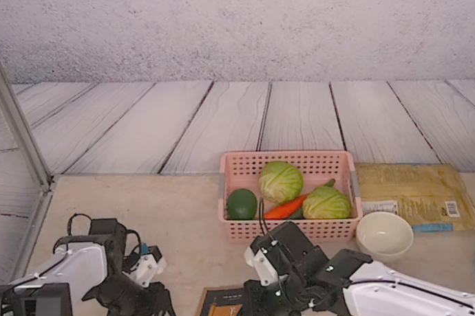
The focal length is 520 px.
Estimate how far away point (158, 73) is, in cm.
106.9
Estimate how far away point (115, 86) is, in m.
1.09
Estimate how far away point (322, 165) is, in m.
1.20
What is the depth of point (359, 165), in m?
1.23
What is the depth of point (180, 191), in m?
1.22
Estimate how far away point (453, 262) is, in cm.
109.3
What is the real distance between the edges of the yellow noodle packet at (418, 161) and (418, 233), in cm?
19.9
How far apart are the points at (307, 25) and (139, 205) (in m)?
0.54
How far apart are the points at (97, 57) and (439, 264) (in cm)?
82.1
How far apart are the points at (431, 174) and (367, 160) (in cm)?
15.2
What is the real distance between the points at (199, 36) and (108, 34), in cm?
17.6
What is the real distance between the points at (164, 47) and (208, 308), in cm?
51.9
